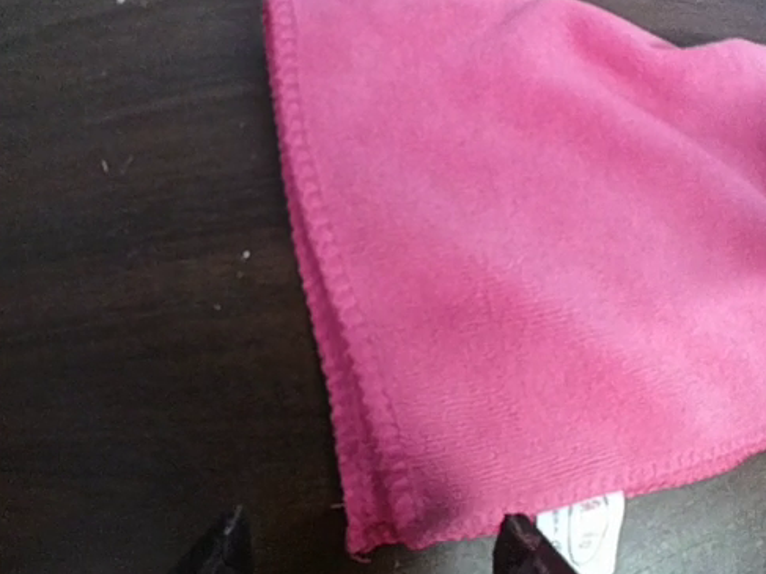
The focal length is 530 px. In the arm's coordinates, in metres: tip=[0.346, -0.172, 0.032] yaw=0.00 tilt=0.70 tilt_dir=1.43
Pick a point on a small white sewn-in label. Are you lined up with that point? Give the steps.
Small white sewn-in label: at (582, 530)
Spot straight below the gripper: (364, 526)
Gap right in the image: about 0.056 m
Gap up in the image: about -0.007 m
Image right, in the arm's axes = (cos(yaw), sin(yaw)) = (cos(0.00), sin(0.00)) = (1.000, 0.000)
Image up, in the arm's axes = (-sin(yaw), cos(yaw)) = (0.000, 1.000)
Move = gap right * image right + gap up * image up = 0.056 * (1.000, 0.000) + (-0.007) * (0.000, 1.000) = (0.056, -0.007) m
Target = tip + move = (0.346, -0.172) + (0.056, -0.007) = (0.402, -0.179) m
Length of the move = sqrt(0.056^2 + (-0.007)^2) = 0.056 m
Lined up (within 0.02 m)? 0.056 >= 0.02, so no
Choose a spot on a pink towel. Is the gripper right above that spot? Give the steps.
Pink towel: at (576, 228)
Spot straight below the gripper: (364, 526)
Gap right in the image: about 0.052 m
Gap up in the image: about 0.070 m
Image right, in the arm's axes = (cos(yaw), sin(yaw)) = (cos(0.00), sin(0.00)) = (1.000, 0.000)
Image up, in the arm's axes = (-sin(yaw), cos(yaw)) = (0.000, 1.000)
Move = gap right * image right + gap up * image up = 0.052 * (1.000, 0.000) + 0.070 * (0.000, 1.000) = (0.052, 0.070) m
Target = tip + move = (0.346, -0.172) + (0.052, 0.070) = (0.398, -0.102) m
Length of the move = sqrt(0.052^2 + 0.070^2) = 0.087 m
Lined up (within 0.02 m)? 0.087 >= 0.02, so no
